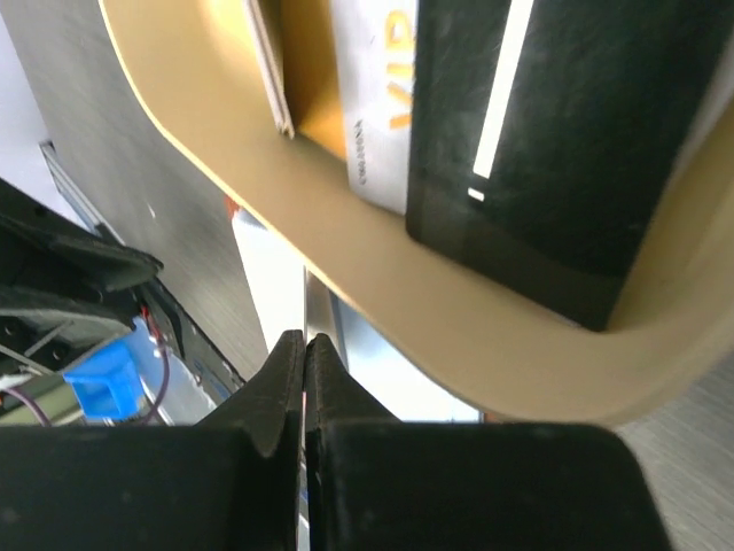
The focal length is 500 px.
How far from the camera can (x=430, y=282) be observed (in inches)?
4.89

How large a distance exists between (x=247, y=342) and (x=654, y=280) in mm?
281

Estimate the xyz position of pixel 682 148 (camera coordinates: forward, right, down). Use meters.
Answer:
(0.083, 0.049, -0.020)

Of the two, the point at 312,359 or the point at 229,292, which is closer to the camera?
the point at 312,359

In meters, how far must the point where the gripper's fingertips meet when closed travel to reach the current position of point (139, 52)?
0.12

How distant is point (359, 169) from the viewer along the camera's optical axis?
14.0 cm

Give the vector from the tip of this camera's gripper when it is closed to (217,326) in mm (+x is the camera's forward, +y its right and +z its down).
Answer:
(235, -100, 21)

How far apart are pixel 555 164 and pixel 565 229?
13 mm

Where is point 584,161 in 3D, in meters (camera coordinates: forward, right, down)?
(0.094, 0.039, -0.020)

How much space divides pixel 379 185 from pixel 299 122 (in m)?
0.04

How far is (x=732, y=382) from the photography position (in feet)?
0.36

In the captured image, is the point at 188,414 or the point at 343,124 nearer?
the point at 343,124

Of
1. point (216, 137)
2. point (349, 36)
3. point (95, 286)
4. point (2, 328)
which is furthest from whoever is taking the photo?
point (95, 286)

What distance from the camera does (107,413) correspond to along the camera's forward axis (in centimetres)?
88.5

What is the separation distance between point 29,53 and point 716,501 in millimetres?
614

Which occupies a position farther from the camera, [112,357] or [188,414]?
[112,357]

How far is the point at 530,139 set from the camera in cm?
9.9

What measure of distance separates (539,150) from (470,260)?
3.3 centimetres

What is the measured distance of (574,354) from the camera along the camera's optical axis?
10.3 centimetres

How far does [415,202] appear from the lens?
12.8cm

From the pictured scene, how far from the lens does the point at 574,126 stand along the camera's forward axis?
3.63 inches

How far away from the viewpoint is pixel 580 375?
0.10m

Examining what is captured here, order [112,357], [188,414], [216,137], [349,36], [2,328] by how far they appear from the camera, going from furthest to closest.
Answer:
1. [112,357]
2. [188,414]
3. [2,328]
4. [216,137]
5. [349,36]

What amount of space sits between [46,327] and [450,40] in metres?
0.27

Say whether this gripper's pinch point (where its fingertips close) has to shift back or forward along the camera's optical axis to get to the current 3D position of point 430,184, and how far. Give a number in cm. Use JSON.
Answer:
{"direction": "back", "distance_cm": 2.6}

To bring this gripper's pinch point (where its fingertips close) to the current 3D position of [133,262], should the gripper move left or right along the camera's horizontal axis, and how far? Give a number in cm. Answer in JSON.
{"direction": "left", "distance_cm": 11.3}

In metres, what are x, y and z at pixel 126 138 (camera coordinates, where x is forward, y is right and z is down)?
(0.346, -0.176, -0.100)
